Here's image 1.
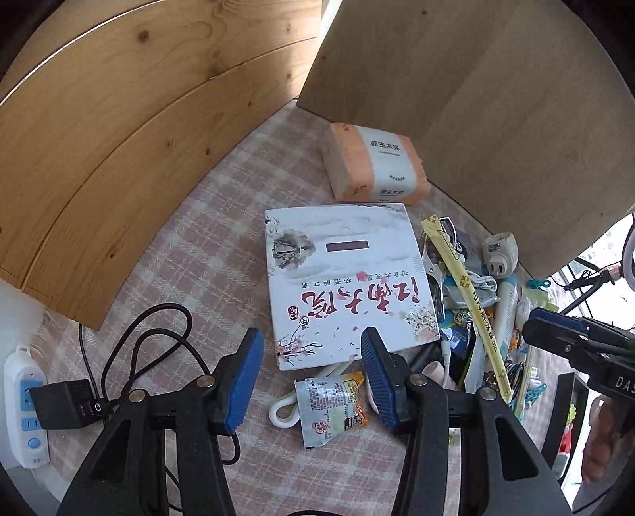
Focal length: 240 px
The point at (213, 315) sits 16.8 cm from the camera.
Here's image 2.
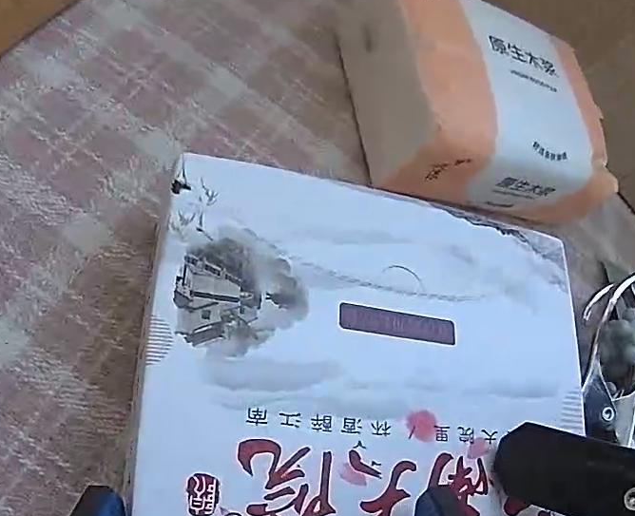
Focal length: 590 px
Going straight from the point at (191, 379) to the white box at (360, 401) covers 3.7 cm.
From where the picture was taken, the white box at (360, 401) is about 12.6 cm away.
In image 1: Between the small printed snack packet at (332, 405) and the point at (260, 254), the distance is 12.8 cm.
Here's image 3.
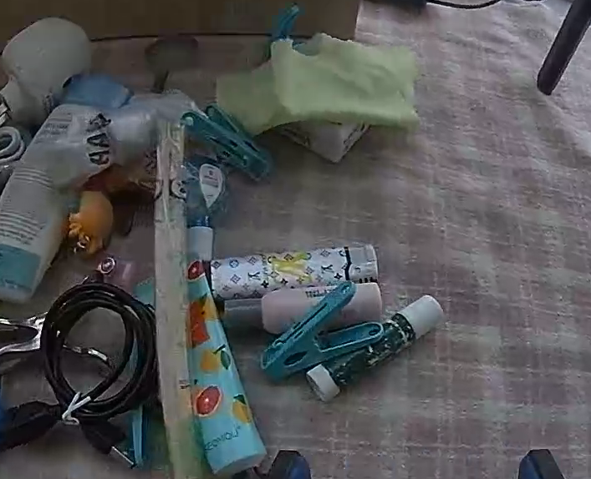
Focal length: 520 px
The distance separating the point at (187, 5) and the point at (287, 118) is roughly 13.3 cm.
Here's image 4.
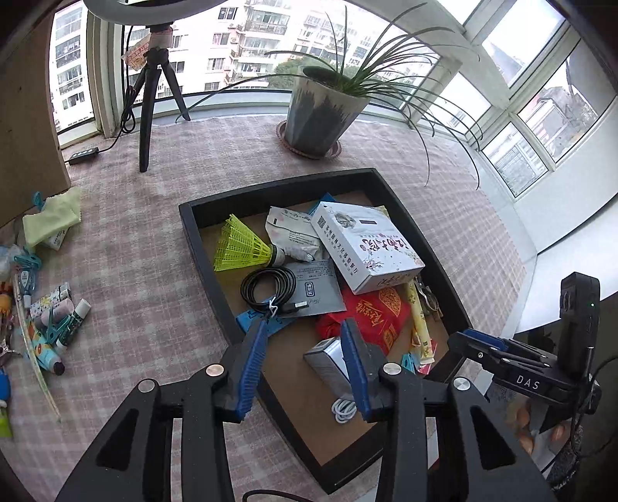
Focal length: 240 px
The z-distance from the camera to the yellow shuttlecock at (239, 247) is 23.9 cm.
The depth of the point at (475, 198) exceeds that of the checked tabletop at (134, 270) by 41.0 cm.
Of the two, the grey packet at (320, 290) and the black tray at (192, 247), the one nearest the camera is the black tray.
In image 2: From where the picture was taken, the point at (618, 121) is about 26.5 cm away.
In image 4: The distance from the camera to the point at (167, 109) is 32.2 cm.
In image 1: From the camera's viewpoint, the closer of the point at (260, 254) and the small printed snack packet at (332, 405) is the small printed snack packet at (332, 405).
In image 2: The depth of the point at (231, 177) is 13.9 cm.
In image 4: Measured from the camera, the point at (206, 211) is 24.7 cm away.
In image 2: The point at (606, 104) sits 26.3 cm from the camera.
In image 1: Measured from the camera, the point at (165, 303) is 15.7 cm away.
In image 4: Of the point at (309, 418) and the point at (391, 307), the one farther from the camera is the point at (391, 307).
